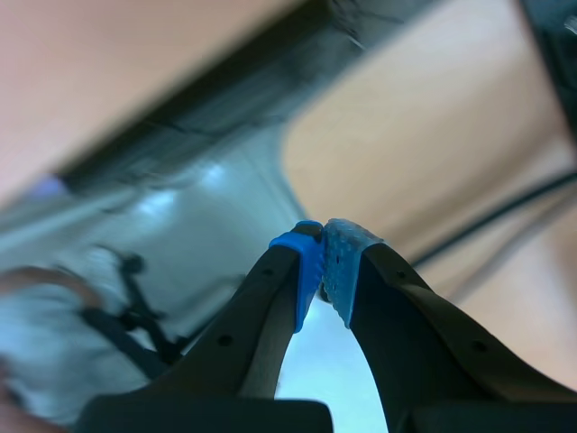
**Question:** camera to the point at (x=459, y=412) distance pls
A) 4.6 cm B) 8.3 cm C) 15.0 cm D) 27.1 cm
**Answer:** A) 4.6 cm

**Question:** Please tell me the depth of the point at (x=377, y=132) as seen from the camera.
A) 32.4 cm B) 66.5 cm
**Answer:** A) 32.4 cm

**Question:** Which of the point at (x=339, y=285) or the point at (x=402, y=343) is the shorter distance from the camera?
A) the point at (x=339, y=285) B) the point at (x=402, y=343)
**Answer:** B) the point at (x=402, y=343)

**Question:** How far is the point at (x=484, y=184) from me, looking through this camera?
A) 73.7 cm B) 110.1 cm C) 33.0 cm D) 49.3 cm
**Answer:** C) 33.0 cm

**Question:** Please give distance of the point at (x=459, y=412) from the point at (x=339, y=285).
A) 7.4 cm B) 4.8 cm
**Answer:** A) 7.4 cm

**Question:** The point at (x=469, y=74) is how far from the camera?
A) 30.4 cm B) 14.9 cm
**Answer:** A) 30.4 cm

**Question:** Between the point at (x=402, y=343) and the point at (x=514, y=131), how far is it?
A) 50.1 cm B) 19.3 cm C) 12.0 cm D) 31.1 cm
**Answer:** D) 31.1 cm

